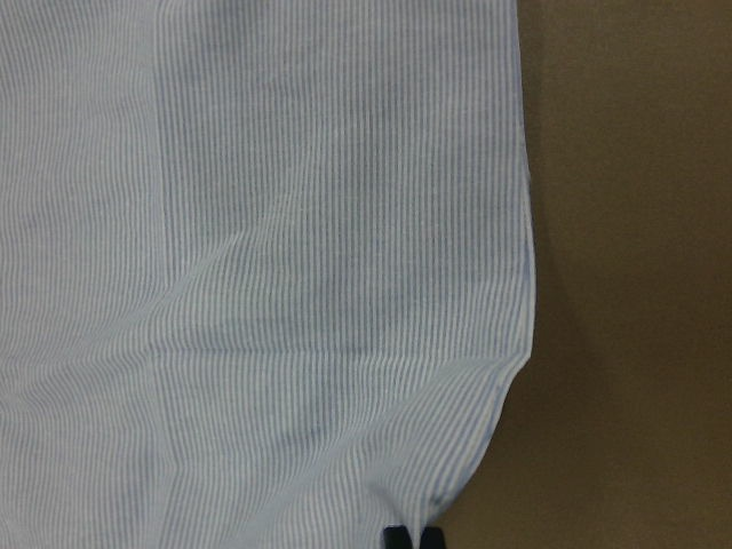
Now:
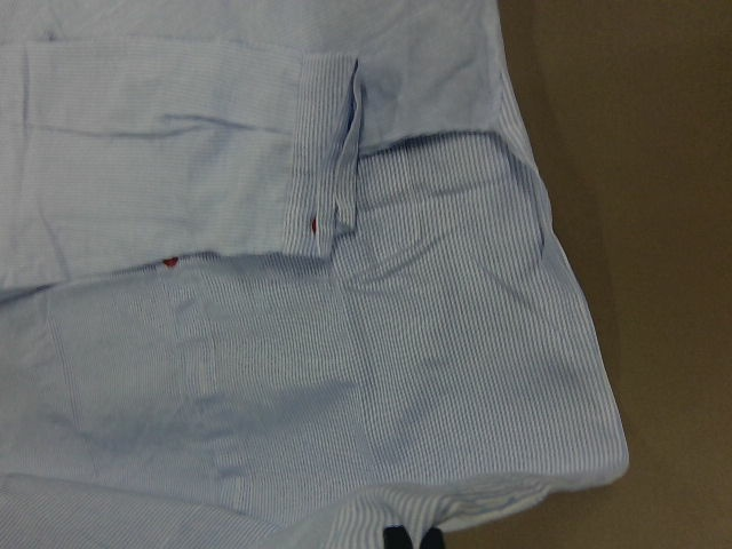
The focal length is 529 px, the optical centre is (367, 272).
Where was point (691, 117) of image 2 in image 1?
out of view
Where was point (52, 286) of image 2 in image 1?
out of view
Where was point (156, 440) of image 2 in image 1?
out of view
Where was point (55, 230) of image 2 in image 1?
out of view
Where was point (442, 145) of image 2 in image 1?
out of view
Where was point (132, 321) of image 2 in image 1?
out of view
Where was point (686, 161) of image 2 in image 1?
out of view
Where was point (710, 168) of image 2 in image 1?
out of view
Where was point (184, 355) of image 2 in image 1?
out of view
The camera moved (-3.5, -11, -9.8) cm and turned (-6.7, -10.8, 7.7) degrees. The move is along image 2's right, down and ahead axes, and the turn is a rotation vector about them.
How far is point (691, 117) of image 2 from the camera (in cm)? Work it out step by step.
Match in image 1: out of view, so can't triangulate
Estimated depth ≈ 25.4 cm
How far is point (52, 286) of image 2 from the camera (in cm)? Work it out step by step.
Match in image 1: out of view, so can't triangulate
Estimated depth ≈ 35.7 cm
